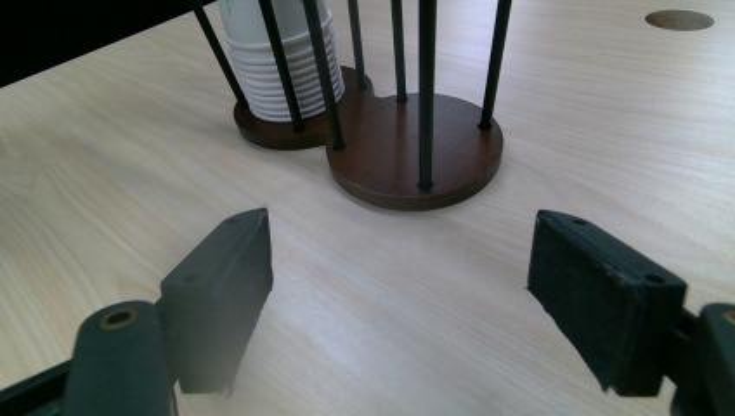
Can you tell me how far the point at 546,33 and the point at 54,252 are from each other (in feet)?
1.340

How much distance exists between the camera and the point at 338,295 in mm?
172

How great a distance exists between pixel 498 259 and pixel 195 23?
0.494 m

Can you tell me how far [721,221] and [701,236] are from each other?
0.053 feet

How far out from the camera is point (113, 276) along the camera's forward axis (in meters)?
0.196

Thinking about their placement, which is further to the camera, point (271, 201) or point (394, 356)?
point (271, 201)

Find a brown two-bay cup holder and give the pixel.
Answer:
(416, 151)

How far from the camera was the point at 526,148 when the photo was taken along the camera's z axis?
0.231 metres

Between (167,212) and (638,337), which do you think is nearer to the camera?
(638,337)

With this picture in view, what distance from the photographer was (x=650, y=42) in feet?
1.006

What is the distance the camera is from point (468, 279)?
0.169 metres

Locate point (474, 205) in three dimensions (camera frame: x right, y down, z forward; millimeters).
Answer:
(57, -1, 202)

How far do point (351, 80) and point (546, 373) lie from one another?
239mm

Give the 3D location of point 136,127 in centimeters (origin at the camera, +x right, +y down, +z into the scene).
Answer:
(-18.9, -6.6, 30.7)

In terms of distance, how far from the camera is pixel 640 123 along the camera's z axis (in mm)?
233

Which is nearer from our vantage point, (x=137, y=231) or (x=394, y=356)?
(x=394, y=356)

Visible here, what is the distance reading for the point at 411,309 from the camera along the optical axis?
162 mm

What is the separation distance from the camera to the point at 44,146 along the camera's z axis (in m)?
0.303
